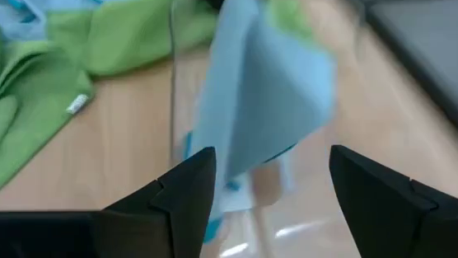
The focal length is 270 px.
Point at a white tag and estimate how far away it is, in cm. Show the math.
Location: (79, 101)
Edges: (69, 113), (85, 95)
Size in pixels = sqrt((85 - 69)^2 + (113 - 95)^2) = 24 px
Actual size ≈ 2.4 cm
Distance from the camera = focal length * actual size / size in pixels = 270 * 2.4 / 24 = 27.0 cm
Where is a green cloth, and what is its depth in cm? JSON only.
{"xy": [109, 39], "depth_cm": 29.3}
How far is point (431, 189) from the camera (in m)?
0.068
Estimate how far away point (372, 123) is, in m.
0.295
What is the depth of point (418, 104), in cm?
31.8
